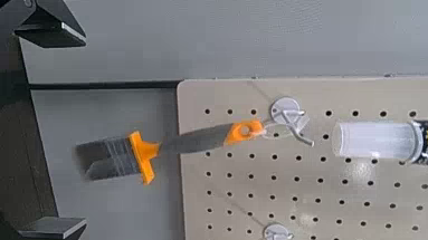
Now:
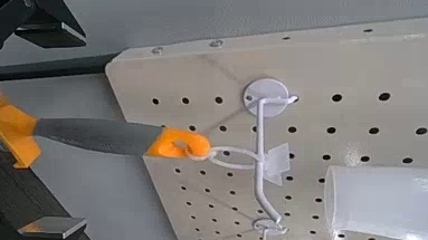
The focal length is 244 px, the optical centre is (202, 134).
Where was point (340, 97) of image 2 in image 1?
[330, 113]
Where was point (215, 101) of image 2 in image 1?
[251, 112]
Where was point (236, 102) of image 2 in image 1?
[265, 113]
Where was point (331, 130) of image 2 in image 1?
[325, 136]
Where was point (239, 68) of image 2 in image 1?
[270, 90]
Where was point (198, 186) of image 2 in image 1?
[222, 190]
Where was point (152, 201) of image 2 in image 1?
[167, 219]
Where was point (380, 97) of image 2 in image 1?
[353, 114]
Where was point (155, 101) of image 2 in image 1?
[207, 111]
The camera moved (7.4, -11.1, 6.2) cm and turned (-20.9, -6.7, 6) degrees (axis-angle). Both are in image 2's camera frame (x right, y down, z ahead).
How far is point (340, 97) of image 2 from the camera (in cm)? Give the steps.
In image 1: (330, 113)
Lens distortion: small
Corrected for the turn = (330, 113) rotated by (20.9, 6.7, -6) degrees = (380, -9)
Shift in y = -9 − 97 = -106 px
Pixels from centre = -9 − 134 = -143 px
Depth = (focal length × move down − pixels from centre × move ahead) / shift = (244 × (-11.1) − (-143) × 6.2) / (-106) = (-2708.4 − (-886.6)) / (-106) = -1821.8 / (-106) = 17.2 cm
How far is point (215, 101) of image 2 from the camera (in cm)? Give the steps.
In image 1: (251, 112)
Lens distortion: small
Corrected for the turn = (251, 112) rotated by (20.9, 6.7, -6) degrees = (281, 5)
Shift in y = 5 − 101 = -96 px
Pixels from centre = 5 − 134 = -129 px
Depth = (focal length × move down − pixels from centre × move ahead) / shift = (244 × (-11.1) − (-129) × 6.2) / (-96) = (-2708.4 − (-799.8)) / (-96) = -1908.6 / (-96) = 19.9 cm
